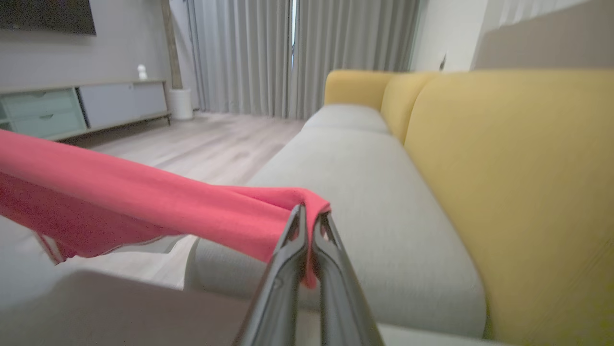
Q1. Depth reading at the grey sofa seat at column 364, row 192? (in m) Digits only.
A1. 0.60

Q2. How far off is the low cabinet at column 87, row 106 from whoever took this picture? (in m) Digits only.
A2. 1.76

Q3. How far does the camera sit from the spot at pixel column 378, row 51? (in m) Digits only.
A3. 2.95

Q4. Camera distance of the spot at pixel column 93, row 49? (in m) Digits only.
A4. 2.05

Q5. please estimate depth for the spot at pixel column 548, row 37
(in m) Digits only.
A5. 0.74

Q6. From the spot at pixel column 93, row 49, how far is the grey sofa seat at column 364, row 192? (in m) Digits only.
A6. 2.86

Q7. How far does the spot at pixel column 59, row 60 lie from the point of view of this shot? (in m) Digits only.
A7. 1.80

